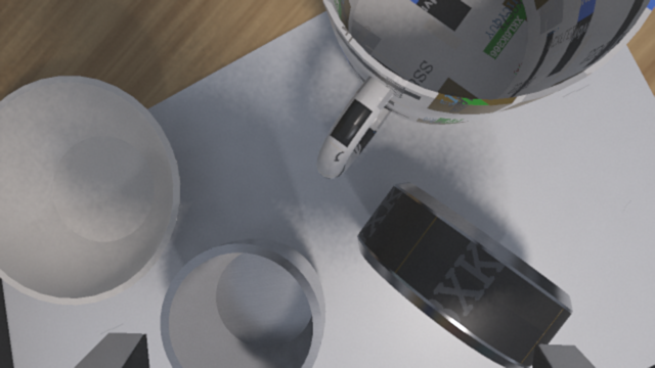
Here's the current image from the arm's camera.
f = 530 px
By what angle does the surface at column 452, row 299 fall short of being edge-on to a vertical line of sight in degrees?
80
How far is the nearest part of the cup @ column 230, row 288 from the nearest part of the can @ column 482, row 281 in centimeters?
2.4
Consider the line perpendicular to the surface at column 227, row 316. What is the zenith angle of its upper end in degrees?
1
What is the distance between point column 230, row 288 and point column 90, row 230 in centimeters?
7.9
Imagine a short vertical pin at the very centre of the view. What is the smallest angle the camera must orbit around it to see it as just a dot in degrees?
5
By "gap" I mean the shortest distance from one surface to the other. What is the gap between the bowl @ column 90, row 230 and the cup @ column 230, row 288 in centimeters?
1.4
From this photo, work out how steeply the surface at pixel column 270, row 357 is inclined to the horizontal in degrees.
79
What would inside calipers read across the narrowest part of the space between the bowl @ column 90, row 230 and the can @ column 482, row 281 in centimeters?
8.1
